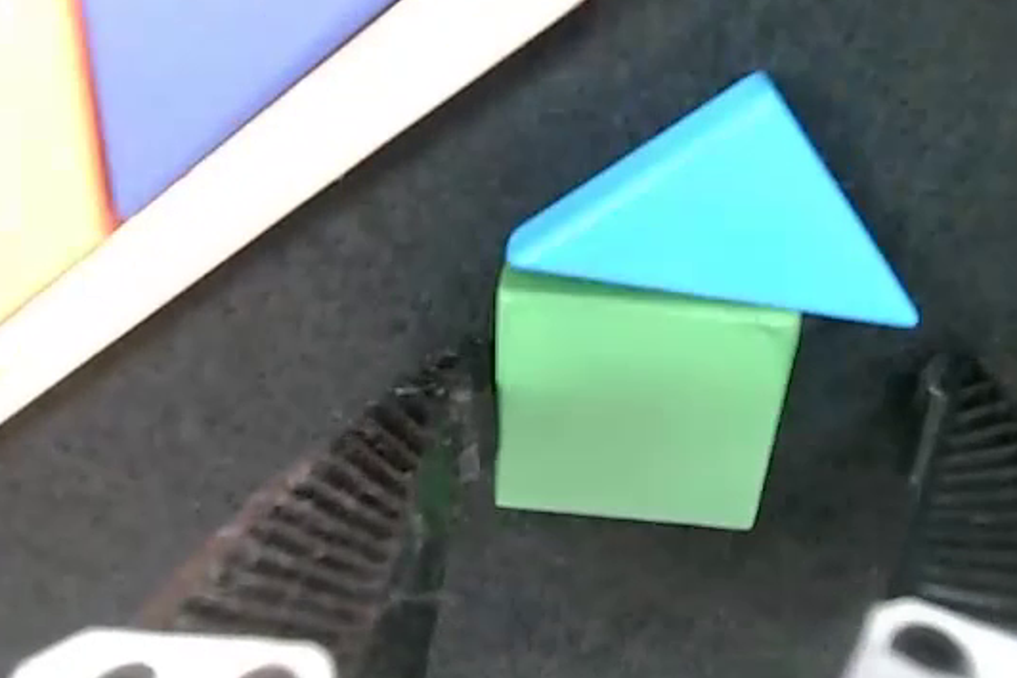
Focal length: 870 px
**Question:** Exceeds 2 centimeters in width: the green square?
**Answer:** yes

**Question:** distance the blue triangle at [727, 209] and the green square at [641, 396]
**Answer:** Somewhere around 3.0 centimeters.

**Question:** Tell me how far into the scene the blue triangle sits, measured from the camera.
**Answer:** I'd say 9.8 centimeters.

